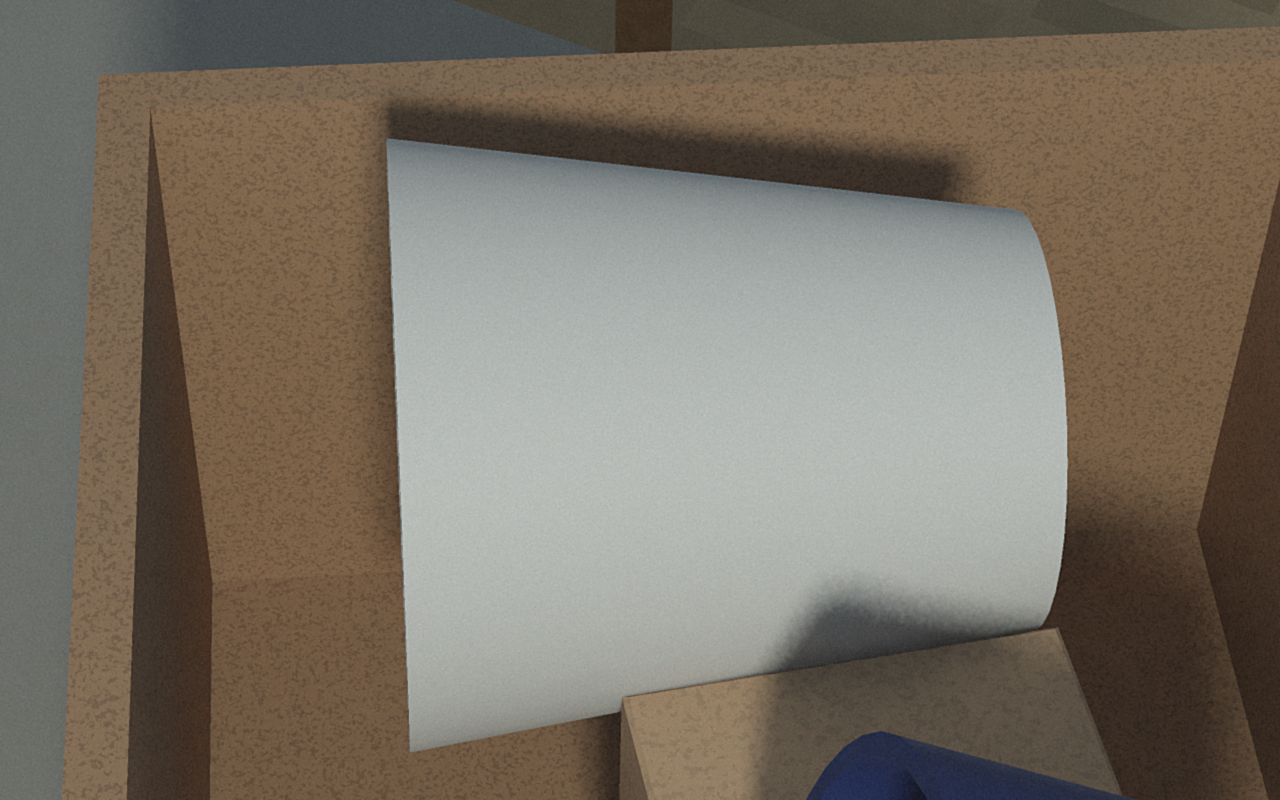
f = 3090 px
Estimate how far from the lens the spot at (180,166) is.
About 491 millimeters.
does the camera sit more than 500 millimeters from the spot at (438,669)
True or false?
False.
Length of the straight line joining the cup at pixel (705,431) and the spot at (1170,398)?
About 163 millimeters.
Is the cup at pixel (705,431) or the spot at (1170,398) the nearer one?
The cup at pixel (705,431).
how far between the spot at (953,344) and the spot at (180,166)
About 137 millimeters.
